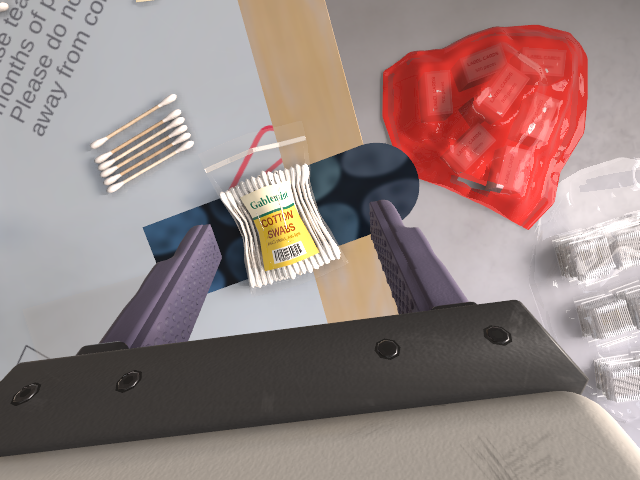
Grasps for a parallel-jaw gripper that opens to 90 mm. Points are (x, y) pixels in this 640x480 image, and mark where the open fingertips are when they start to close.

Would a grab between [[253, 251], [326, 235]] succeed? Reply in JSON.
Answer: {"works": false, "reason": "too_narrow"}

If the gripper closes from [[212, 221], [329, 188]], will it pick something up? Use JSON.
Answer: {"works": true}

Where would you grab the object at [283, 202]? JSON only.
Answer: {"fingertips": [[228, 247], [340, 216]]}

